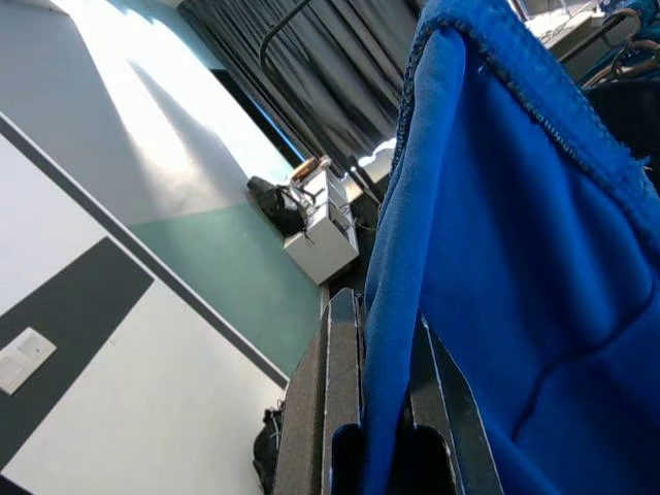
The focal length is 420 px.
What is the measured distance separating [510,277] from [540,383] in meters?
0.033

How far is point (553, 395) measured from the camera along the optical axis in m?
0.122

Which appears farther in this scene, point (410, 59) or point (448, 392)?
point (410, 59)

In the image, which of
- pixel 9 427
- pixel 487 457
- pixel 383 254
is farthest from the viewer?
pixel 9 427

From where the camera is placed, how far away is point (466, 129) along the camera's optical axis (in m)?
0.104

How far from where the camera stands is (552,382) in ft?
0.399

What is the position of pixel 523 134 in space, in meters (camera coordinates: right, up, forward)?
(0.046, 0.028, 0.103)

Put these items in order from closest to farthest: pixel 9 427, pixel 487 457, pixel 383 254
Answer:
pixel 487 457, pixel 383 254, pixel 9 427

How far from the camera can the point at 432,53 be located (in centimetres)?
9.1

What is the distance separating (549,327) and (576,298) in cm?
1.1

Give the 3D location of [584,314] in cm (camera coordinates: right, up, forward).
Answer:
(7.0, -1.9, 11.7)

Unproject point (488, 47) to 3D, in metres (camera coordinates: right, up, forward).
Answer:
(0.034, 0.045, 0.094)

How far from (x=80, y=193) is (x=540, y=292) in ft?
4.946

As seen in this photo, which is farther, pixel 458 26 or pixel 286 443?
pixel 458 26

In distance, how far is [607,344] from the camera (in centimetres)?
12.1

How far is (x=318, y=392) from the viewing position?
7.0 cm

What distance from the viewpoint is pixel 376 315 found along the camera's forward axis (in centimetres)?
7.5

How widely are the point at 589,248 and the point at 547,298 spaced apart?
0.018 metres

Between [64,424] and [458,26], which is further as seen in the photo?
[64,424]

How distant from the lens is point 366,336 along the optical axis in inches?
3.06

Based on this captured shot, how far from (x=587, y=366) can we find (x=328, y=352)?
0.290 ft

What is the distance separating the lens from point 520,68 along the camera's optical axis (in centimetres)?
9.7

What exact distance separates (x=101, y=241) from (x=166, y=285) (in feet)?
0.803
